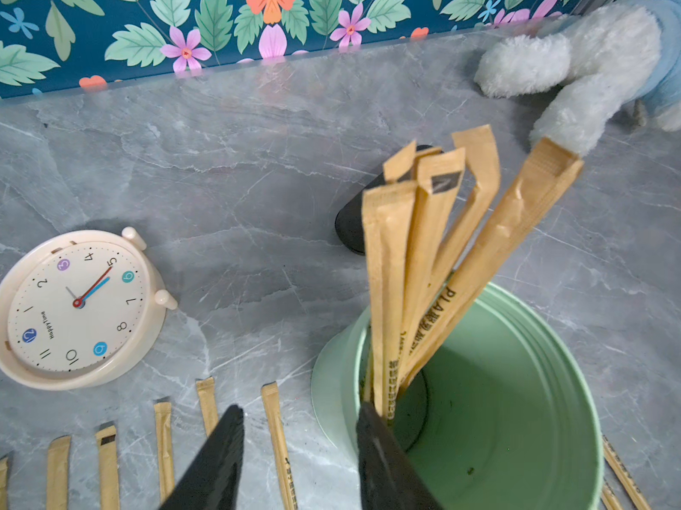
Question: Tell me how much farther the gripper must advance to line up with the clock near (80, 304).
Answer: 0.134 m.

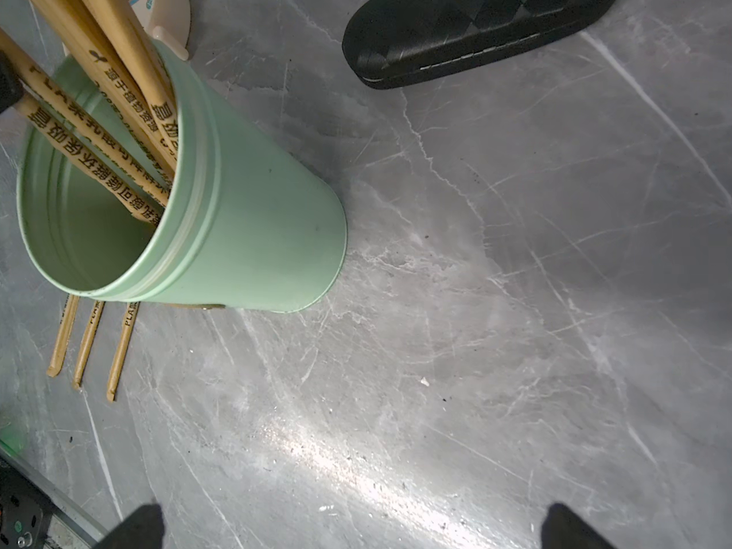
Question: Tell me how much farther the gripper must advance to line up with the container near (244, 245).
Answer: 0.112 m.

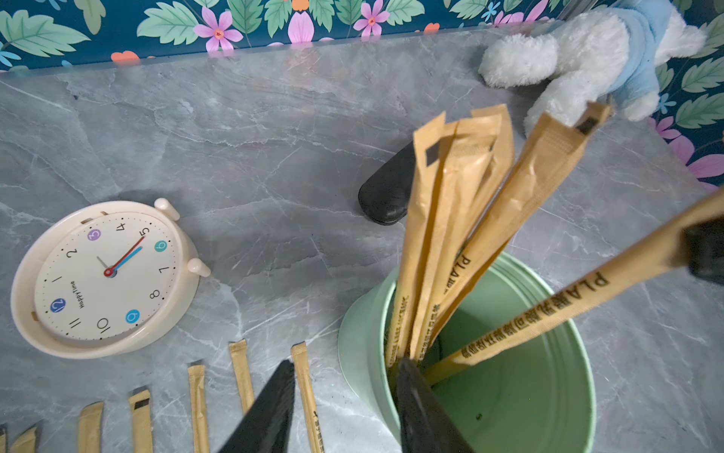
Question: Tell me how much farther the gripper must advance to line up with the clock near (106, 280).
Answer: 0.112 m.

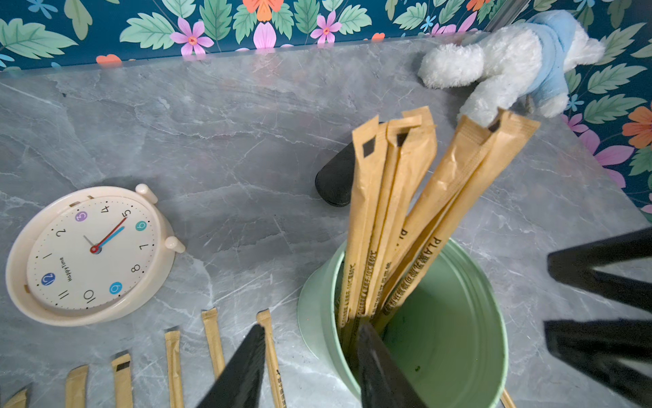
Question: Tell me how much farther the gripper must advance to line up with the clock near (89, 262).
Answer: 0.110 m.

